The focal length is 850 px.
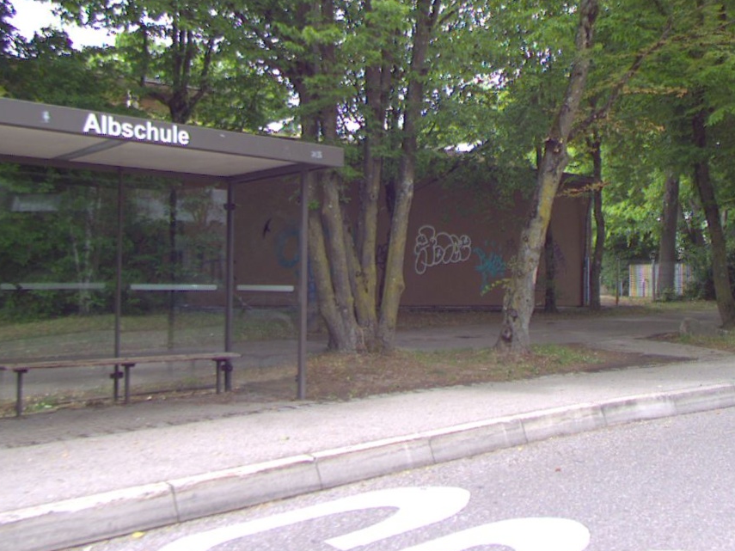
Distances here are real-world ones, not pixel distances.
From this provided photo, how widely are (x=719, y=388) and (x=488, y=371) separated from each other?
2558mm

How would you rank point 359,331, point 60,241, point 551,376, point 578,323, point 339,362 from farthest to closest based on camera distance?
point 578,323, point 60,241, point 359,331, point 339,362, point 551,376

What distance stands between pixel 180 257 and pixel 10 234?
3.52m

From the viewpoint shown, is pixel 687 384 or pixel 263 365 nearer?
pixel 687 384

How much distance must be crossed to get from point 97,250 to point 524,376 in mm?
8180

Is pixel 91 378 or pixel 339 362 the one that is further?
pixel 339 362

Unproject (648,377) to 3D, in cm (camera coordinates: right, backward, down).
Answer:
(288, -888, 100)

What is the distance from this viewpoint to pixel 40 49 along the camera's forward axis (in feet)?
43.6

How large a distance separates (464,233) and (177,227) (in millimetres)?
9500

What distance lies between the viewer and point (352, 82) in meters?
10.6

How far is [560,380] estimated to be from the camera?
8.91m

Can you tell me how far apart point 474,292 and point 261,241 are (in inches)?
258

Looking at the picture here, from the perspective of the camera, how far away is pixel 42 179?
1394cm

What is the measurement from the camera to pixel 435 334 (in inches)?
581

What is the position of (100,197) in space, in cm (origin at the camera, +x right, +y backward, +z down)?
(-537, -1700, -151)

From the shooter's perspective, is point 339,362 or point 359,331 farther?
point 359,331

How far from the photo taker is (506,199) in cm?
1918

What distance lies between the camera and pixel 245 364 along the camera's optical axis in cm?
1038

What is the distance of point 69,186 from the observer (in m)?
14.6

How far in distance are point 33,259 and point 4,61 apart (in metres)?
3.20

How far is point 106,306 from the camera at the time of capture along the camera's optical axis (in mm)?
15293

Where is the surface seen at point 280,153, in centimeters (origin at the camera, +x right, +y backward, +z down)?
(-78, -765, -106)

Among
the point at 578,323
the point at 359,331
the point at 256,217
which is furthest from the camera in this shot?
the point at 256,217
